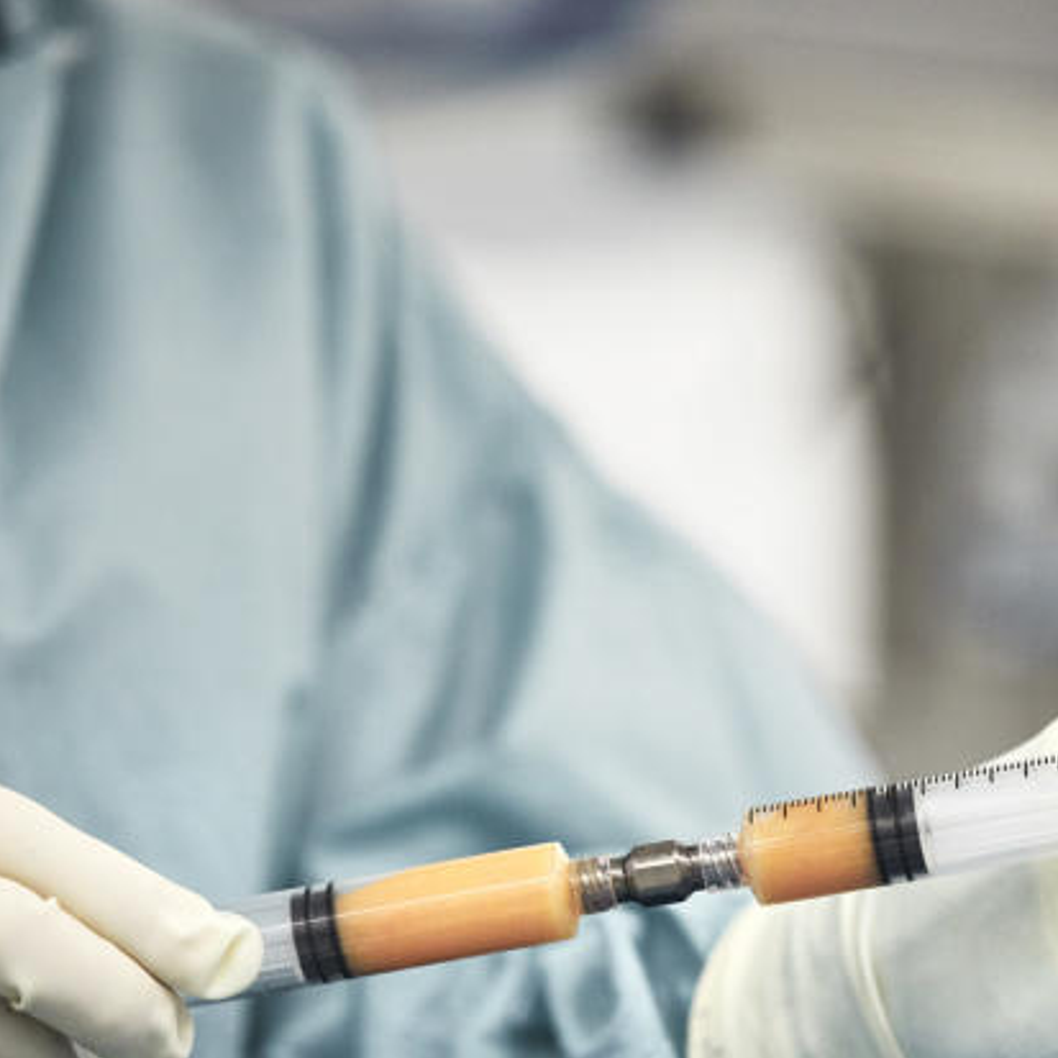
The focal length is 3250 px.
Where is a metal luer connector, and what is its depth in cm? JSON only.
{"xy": [657, 874], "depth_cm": 56.0}
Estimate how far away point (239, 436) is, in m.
0.701
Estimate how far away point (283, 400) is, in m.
0.713
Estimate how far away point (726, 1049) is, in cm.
62.7
